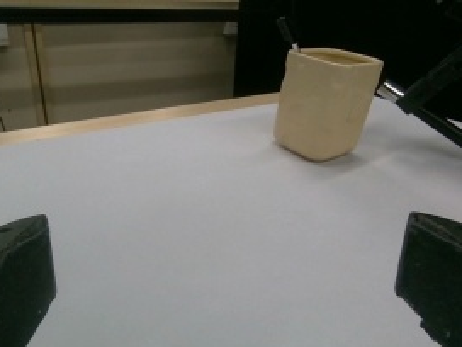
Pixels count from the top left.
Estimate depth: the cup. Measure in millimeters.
378 mm.
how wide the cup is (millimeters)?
98 mm.
